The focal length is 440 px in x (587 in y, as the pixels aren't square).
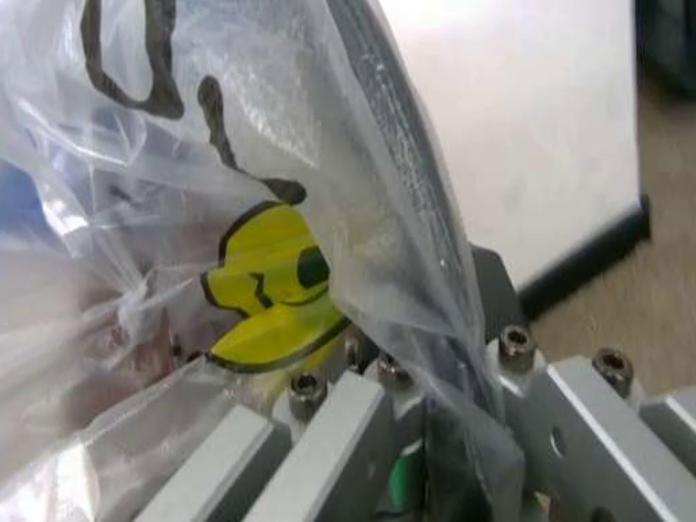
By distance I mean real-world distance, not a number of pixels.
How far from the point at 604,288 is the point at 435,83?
1.061ft

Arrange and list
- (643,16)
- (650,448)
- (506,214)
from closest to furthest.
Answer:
(650,448)
(506,214)
(643,16)

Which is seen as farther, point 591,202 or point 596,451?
point 591,202

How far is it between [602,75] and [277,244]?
492mm

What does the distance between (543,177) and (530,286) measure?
111 millimetres

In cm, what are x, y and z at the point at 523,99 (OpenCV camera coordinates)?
(19.3, -13.2, 46.3)

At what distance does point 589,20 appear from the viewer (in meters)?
0.449

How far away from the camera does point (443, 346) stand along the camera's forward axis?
9.0 cm

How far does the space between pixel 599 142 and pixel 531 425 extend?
0.517m

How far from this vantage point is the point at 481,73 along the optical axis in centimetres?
44.2

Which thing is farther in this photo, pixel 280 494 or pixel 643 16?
pixel 643 16

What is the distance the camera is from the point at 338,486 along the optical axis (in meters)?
0.066

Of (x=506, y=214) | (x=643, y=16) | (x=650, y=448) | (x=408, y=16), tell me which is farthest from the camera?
(x=643, y=16)

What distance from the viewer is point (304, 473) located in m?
0.066

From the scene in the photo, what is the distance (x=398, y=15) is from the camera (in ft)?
1.316

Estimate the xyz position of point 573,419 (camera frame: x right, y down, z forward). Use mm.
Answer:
(38, 20, 72)

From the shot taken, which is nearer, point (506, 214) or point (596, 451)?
point (596, 451)

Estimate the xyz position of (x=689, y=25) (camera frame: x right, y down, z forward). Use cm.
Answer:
(58.0, -29.9, 69.2)

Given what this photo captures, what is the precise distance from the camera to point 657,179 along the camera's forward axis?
62.6 cm

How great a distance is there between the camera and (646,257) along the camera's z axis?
55.8cm

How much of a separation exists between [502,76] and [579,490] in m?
0.431

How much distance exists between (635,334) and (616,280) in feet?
0.232

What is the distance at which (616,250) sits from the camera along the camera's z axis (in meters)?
0.566
